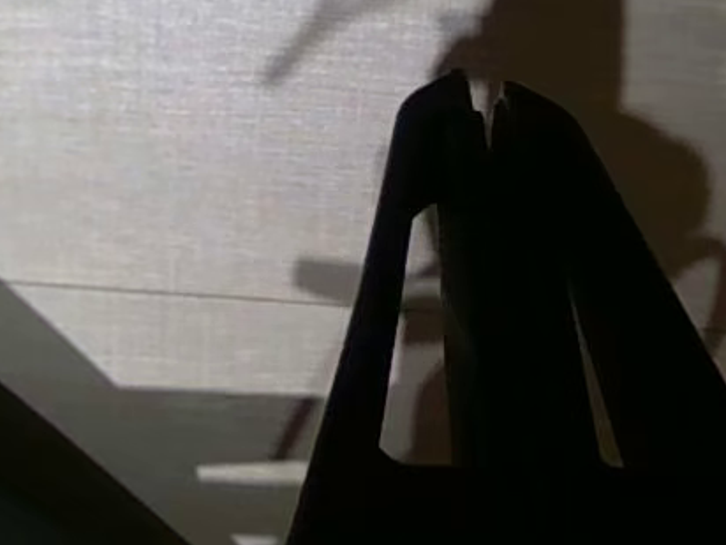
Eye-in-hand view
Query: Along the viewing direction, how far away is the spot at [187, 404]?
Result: Its depth is about 0.526 m.
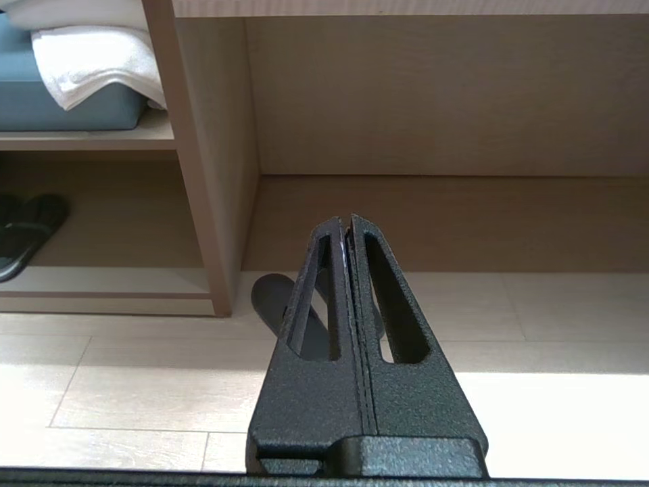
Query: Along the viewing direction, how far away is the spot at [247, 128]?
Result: Its depth is about 1.089 m.
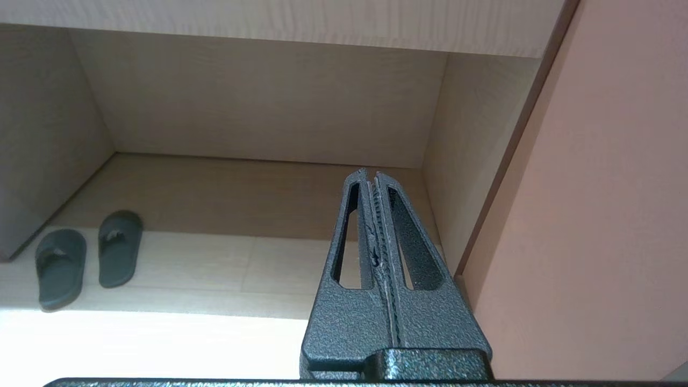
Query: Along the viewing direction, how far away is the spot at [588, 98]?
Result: Its depth is about 0.473 m.
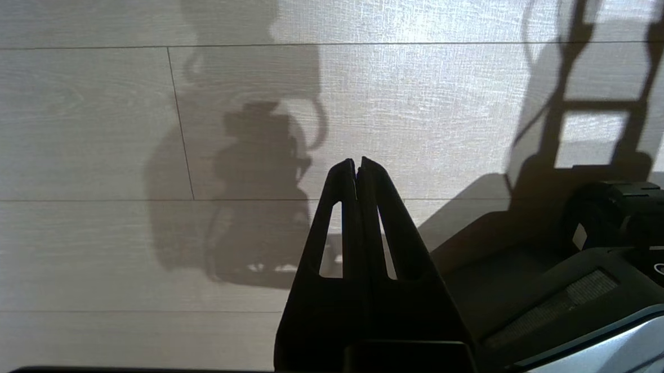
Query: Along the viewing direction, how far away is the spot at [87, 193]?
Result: Its depth is about 0.487 m.
